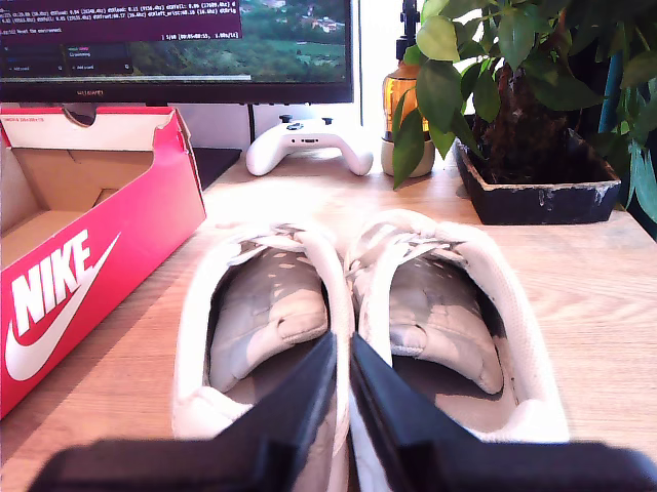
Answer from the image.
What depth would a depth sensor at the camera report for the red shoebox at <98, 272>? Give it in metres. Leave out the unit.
0.330
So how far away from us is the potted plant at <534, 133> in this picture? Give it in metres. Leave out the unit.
0.470
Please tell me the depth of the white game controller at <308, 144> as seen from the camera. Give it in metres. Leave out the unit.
0.575
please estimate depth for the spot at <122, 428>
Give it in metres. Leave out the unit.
0.269
